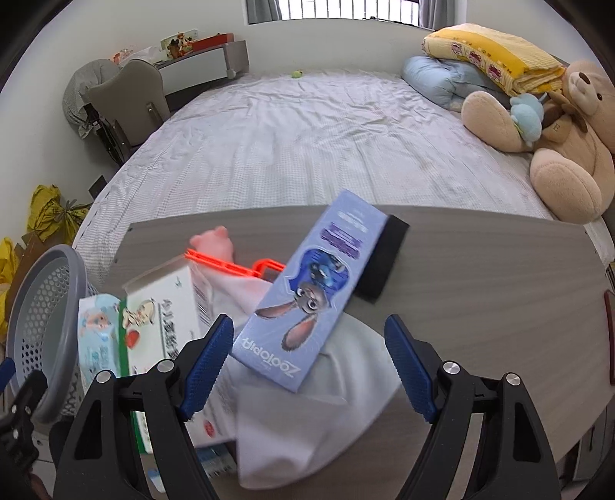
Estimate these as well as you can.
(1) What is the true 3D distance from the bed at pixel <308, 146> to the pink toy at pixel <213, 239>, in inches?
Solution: 15.5 in
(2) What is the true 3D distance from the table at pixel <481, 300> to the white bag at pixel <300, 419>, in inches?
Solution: 6.9 in
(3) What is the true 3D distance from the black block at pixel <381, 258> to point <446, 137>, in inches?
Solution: 25.2 in
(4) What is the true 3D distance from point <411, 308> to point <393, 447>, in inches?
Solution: 4.2 in
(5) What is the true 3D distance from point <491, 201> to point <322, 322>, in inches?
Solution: 19.1 in
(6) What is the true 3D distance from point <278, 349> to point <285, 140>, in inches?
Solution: 20.3 in
